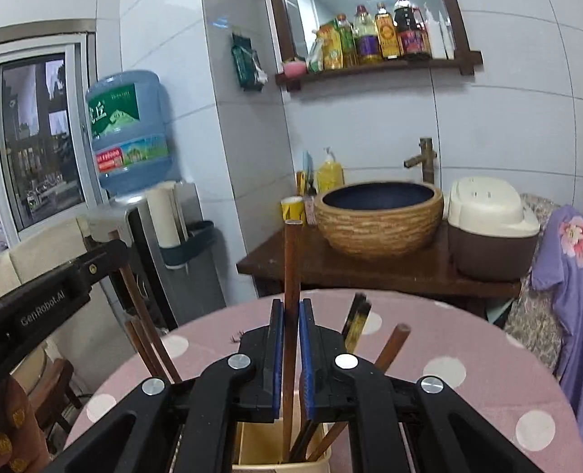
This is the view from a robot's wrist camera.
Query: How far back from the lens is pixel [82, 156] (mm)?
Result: 795 mm.
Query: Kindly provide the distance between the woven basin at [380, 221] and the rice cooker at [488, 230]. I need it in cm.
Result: 25.3 cm.
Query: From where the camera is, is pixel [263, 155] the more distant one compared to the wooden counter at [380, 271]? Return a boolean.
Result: True
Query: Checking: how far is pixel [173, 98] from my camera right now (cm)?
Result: 78.0 cm.
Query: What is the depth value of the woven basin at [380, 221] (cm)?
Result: 62.0 cm.
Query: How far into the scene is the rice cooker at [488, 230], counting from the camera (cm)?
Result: 45.1 cm.
